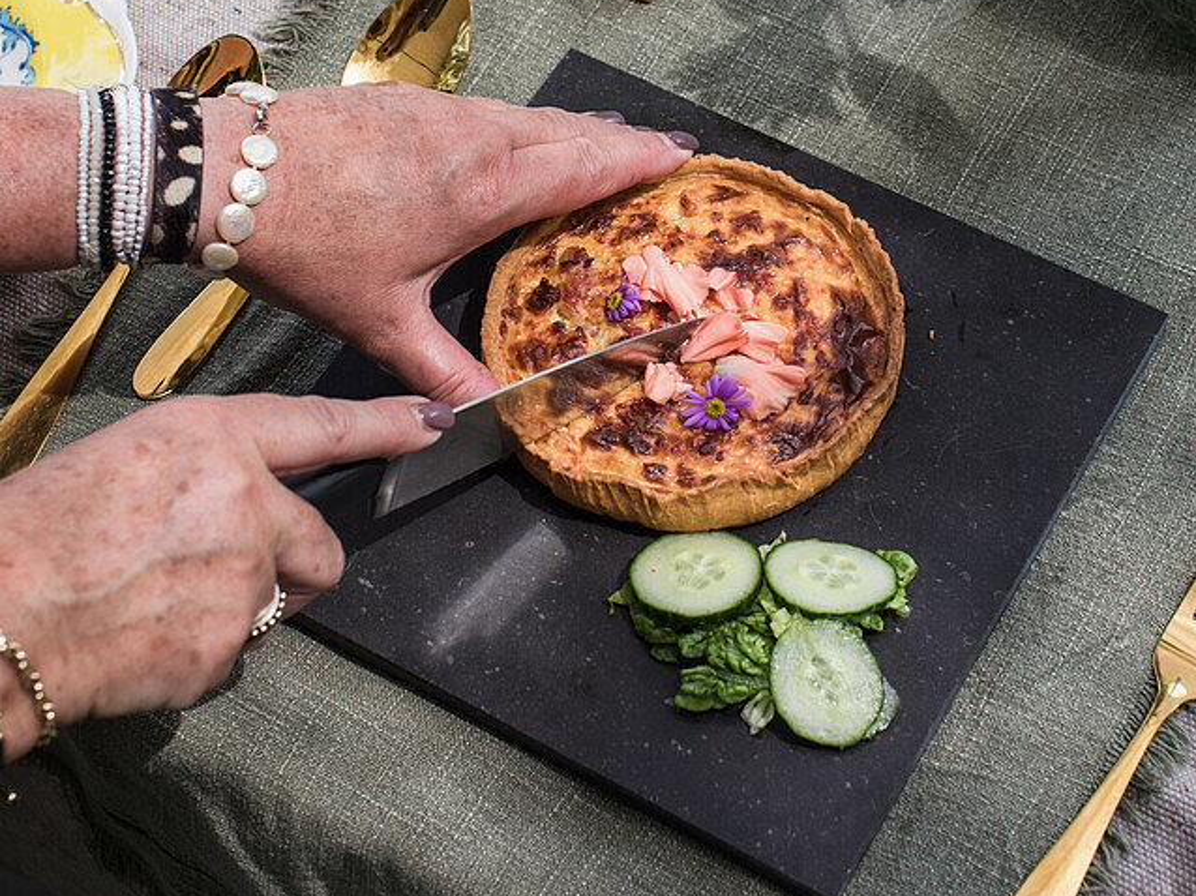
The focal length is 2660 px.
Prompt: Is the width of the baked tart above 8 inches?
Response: No

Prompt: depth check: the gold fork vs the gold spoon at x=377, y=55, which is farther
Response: The gold spoon

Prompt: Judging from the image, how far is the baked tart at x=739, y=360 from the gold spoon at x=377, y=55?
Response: Around 8 inches

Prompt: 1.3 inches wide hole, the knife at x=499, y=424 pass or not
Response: Yes

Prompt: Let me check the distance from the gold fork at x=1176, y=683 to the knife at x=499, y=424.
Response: Around 9 inches

